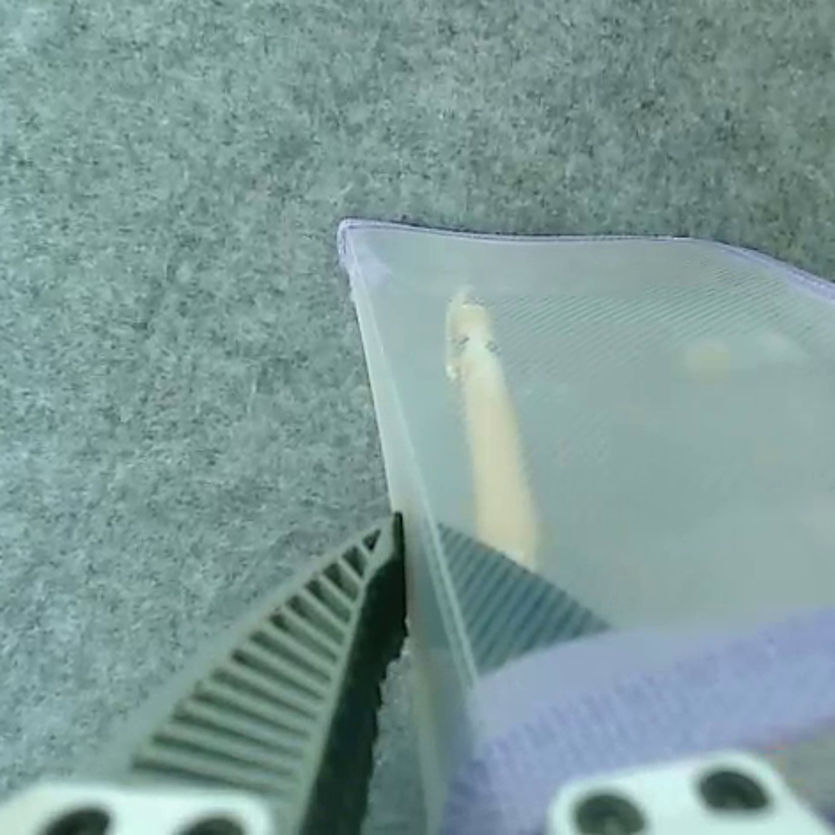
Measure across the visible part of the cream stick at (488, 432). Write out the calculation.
True span ~ 1.2 cm
Edges: (467, 436), (517, 427)
Apparent span = sqrt((517 - 467)**2 + (436 - 427)**2) = 51 px
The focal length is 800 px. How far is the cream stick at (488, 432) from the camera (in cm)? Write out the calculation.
Depth = focal length * true span / apparent span = 800 * 1.2 / 51 = 18.8 cm
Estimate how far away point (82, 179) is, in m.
0.240
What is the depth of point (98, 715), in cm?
25.2
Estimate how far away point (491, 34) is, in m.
0.258
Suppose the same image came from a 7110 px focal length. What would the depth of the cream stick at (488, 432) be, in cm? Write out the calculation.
Depth = focal length * true span / apparent span = 7110 * 1.2 / 51 = 167.3 cm
